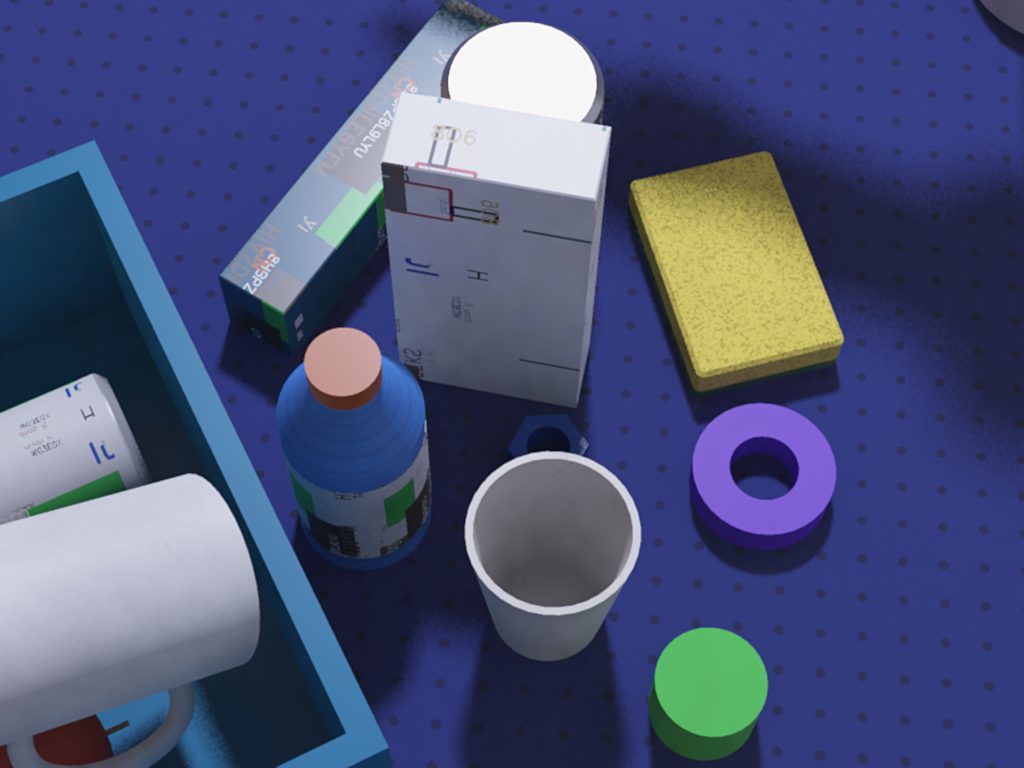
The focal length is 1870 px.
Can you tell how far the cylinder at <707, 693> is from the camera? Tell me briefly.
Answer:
From where the picture was taken, the cylinder at <707, 693> is about 78.7 cm away.
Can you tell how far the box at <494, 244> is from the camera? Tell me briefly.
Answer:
From where the picture was taken, the box at <494, 244> is about 76.6 cm away.
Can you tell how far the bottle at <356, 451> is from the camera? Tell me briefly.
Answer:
From where the picture was taken, the bottle at <356, 451> is about 75.0 cm away.
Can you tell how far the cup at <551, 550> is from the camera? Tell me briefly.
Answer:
From where the picture was taken, the cup at <551, 550> is about 84.2 cm away.
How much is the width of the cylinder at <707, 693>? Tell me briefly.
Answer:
The true width of the cylinder at <707, 693> is 4.7 cm.
